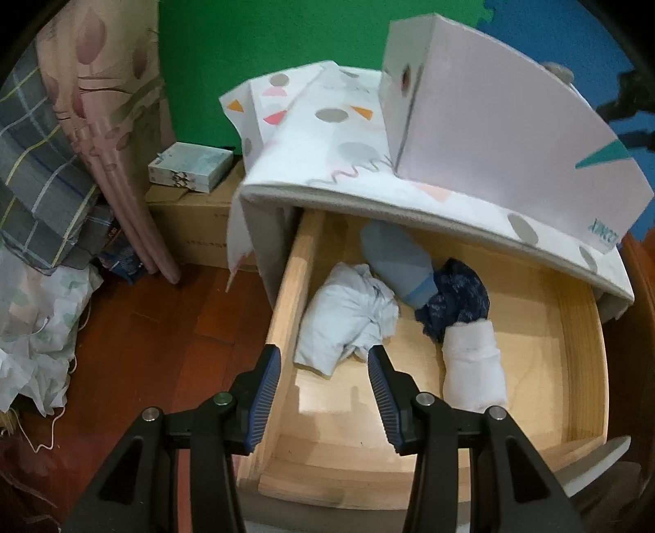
Q1. Taking depth into account, what's the distance between the surface at (411, 441) and the surface at (232, 426)? Give it in centimeters.
A1. About 5.6 cm.

Q2. Taking depth into account, what's the distance between the surface at (245, 411) and the surface at (522, 324)? Give it in centimeters.
A2. About 35.3 cm.

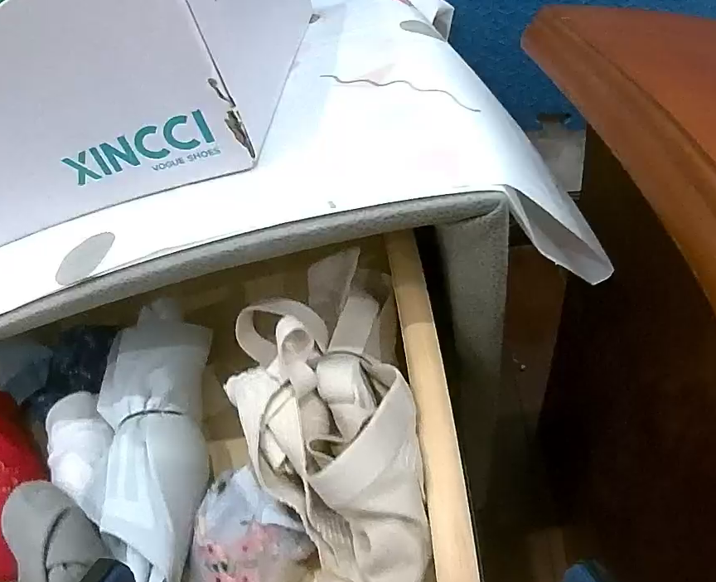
Q3. Taking depth into account, what's the distance between the surface at (620, 73) and the surface at (714, 291)? Give it in centimeters.
A3. About 9.8 cm.

Q4. Taking depth into account, what's the distance between the surface at (99, 460) and the surface at (315, 55)? Give it in centimeters.
A4. About 26.5 cm.

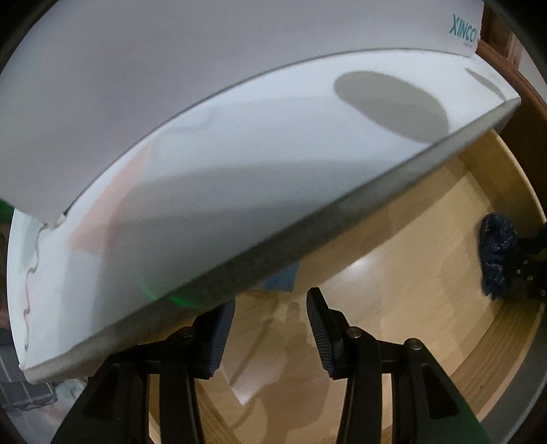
Q5. Taking depth into account, what's the distance between the surface at (242, 306) and the surface at (378, 222)? Give it in centimeters.
A5. About 13.6 cm.

Q6. Taking depth into account, what's the distance between the surface at (383, 318) and the surface at (212, 356)? Give it in centimeters.
A6. About 13.8 cm.

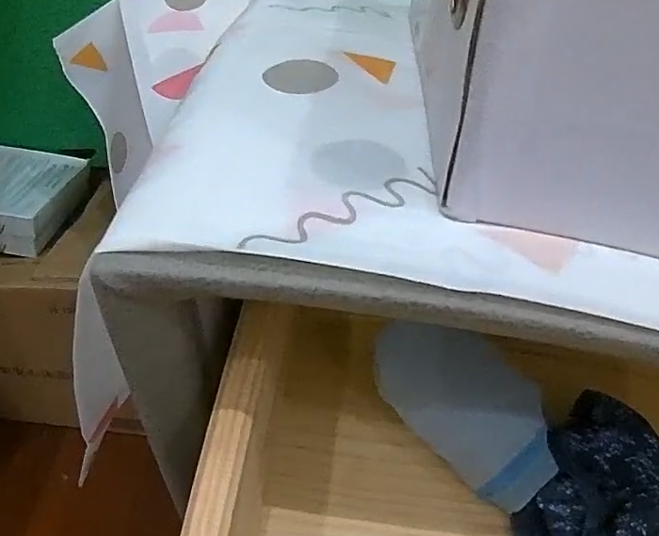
Q7. Taking depth into account, what's the distance between the surface at (37, 57) and the surface at (432, 238)? Give it in centimeters.
A7. About 53.7 cm.

Q8. Taking depth into account, what's the distance between the surface at (595, 443) and the surface at (260, 146)? Give it in centimeters.
A8. About 19.6 cm.

